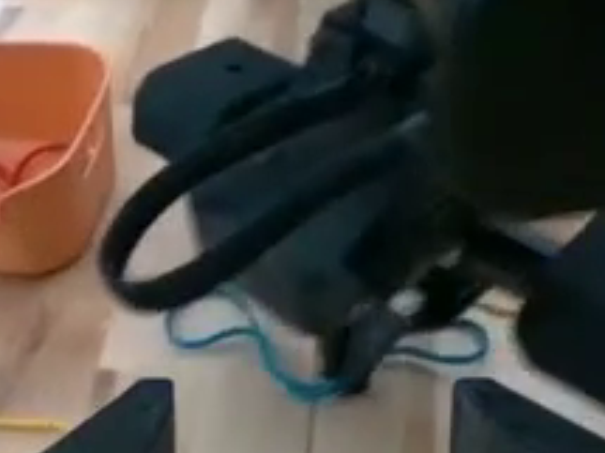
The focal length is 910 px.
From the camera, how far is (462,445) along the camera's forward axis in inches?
4.01

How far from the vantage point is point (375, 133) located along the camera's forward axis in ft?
0.769

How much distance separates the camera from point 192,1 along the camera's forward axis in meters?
0.551

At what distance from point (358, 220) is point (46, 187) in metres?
0.176

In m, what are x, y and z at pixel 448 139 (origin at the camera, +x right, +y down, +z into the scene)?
(0.027, -0.016, 0.171)

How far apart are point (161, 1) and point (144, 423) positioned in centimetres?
49.5

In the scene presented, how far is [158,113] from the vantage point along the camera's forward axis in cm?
30.4

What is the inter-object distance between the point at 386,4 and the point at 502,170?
0.084 meters

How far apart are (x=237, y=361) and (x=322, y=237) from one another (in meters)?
0.143

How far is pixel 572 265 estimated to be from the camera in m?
0.248

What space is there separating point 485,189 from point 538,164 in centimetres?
1.1

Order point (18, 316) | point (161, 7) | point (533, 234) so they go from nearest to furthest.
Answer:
point (533, 234), point (18, 316), point (161, 7)

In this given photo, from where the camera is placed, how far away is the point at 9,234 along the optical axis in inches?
14.37

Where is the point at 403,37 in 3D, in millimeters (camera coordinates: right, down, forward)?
(25, -48, 238)

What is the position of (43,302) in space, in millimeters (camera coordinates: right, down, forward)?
(-111, 32, 382)

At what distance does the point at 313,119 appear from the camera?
0.764 feet

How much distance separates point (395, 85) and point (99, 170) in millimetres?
197

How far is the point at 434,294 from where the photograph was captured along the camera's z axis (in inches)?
10.87

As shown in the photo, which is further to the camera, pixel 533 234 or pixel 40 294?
pixel 40 294

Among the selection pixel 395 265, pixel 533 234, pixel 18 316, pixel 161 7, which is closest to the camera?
pixel 395 265

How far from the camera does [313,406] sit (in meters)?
0.339

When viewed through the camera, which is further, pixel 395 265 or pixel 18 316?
pixel 18 316
